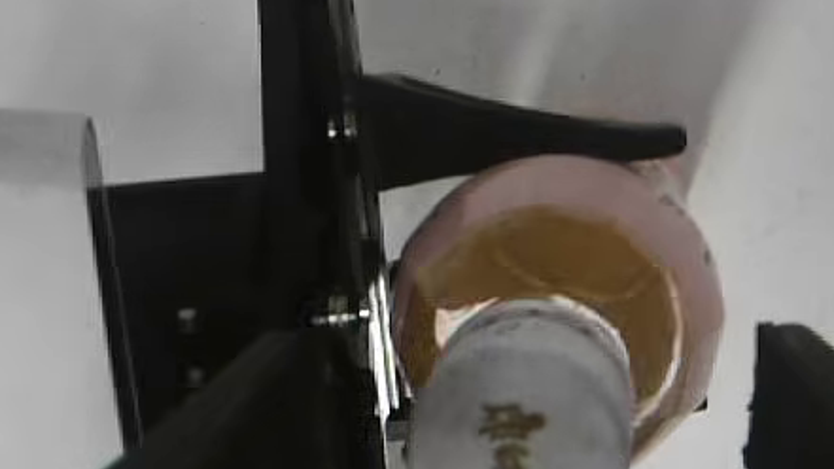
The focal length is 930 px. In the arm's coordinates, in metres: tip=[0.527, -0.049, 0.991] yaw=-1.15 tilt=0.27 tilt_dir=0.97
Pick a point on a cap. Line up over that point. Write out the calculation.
Cap: pixel (521, 454)
Going straight down, the gripper lands at: (534, 396)
Gap right in the image ≈ -0.001 m
Gap up in the image ≈ -0.004 m
Image right, in the arm's axes = (cos(yaw), sin(yaw)) = (cos(-1.15), sin(-1.15)) = (0.408, -0.913)
Image up, in the arm's axes = (-sin(yaw), cos(yaw)) = (0.913, 0.408)
Move = gap right * image right + gap up * image up = -0.001 * (0.408, -0.913) + (-0.004) * (0.913, 0.408) = (-0.004, -0.001) m
Target = tip + move = (0.527, -0.049) + (-0.004, -0.001) = (0.523, -0.050) m
Distance to move = sqrt((-0.004)^2 + (-0.001)^2) = 0.004 m
Lined up to begin with (within 0.02 m)? 0.004 < 0.02, so yes
